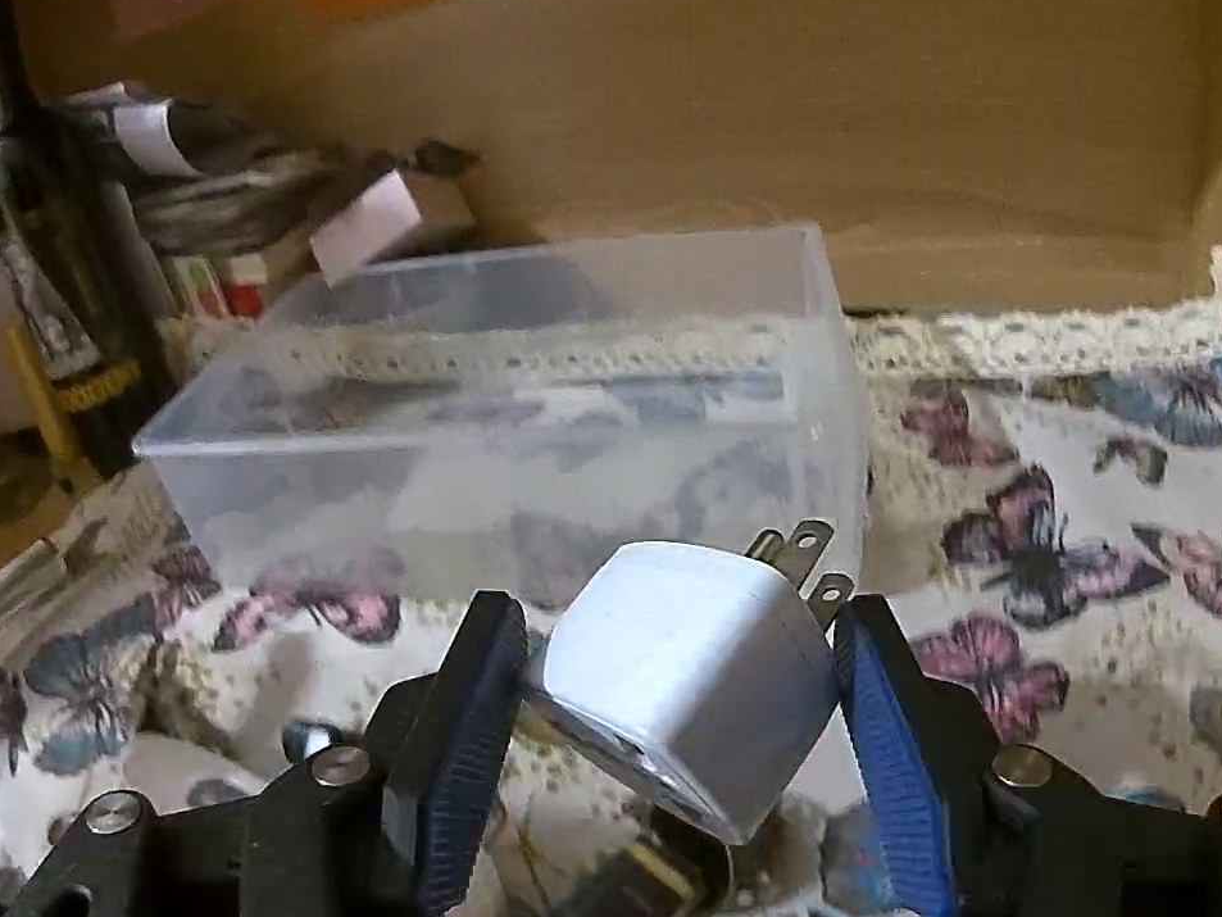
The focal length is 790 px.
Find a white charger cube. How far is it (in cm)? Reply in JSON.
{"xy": [691, 675], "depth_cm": 9.2}
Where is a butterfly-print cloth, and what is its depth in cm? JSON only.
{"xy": [1118, 554], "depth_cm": 24.8}
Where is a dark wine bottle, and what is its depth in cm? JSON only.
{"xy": [36, 172], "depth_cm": 29.4}
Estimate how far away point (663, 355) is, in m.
0.398
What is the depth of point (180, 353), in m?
0.401
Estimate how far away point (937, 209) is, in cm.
41.6
